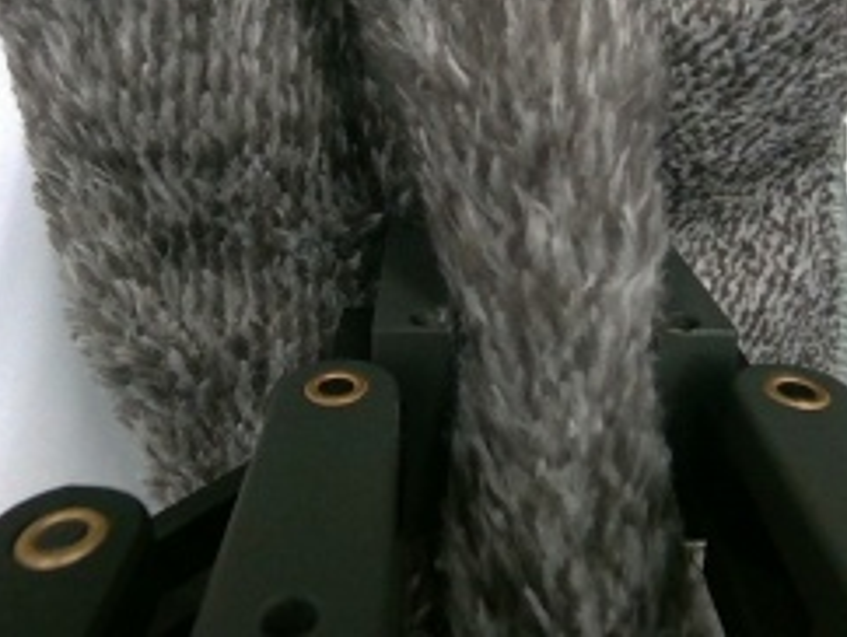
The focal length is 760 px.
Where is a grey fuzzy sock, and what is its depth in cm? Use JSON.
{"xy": [166, 12], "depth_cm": 8.8}
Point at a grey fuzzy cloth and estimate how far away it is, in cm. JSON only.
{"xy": [509, 40], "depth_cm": 7.5}
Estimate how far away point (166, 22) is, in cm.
8.8
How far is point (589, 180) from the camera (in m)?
0.075
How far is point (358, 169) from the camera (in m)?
0.100
